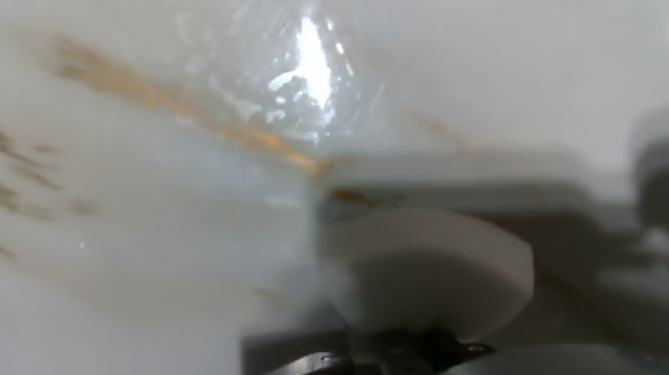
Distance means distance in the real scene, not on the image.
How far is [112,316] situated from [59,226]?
3.7 cm

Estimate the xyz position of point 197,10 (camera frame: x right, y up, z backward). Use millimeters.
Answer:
(-47, 61, -209)

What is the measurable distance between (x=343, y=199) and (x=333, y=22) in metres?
0.06

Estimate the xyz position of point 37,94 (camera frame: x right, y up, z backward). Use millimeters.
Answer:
(-104, 32, -210)

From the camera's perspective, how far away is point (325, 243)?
215 millimetres

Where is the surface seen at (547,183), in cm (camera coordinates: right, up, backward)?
(7.4, 0.1, -21.6)

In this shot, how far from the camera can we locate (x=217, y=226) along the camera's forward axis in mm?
215

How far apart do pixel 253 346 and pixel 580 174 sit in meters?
0.13

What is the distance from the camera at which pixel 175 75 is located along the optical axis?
0.690 feet

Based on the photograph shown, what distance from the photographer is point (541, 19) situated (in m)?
0.21

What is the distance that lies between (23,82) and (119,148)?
0.04 metres

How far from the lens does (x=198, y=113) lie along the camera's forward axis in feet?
0.69

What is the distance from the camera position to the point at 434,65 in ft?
0.70

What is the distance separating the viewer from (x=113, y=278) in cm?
21.6

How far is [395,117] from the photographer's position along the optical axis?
0.21m

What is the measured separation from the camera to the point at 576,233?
0.716ft

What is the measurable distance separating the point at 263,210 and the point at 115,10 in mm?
85

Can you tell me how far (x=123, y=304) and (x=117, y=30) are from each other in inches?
3.82
